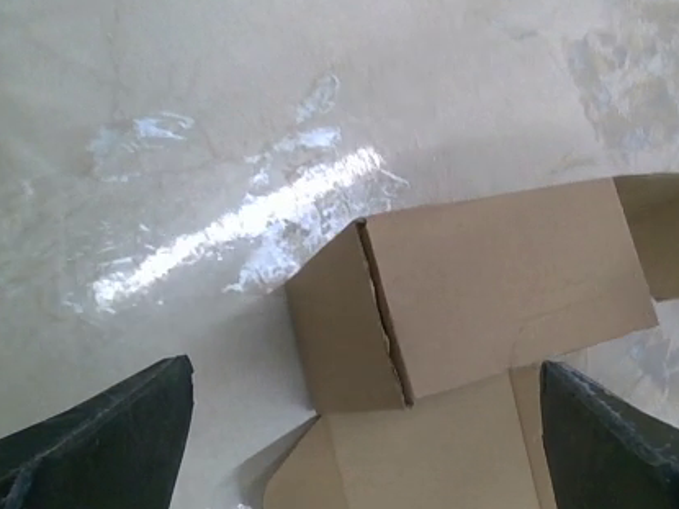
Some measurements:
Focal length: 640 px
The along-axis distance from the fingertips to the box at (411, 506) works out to 3.4 centimeters.
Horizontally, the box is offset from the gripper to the right.
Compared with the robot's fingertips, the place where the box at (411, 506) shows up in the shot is lower.
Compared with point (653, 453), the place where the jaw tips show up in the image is higher.
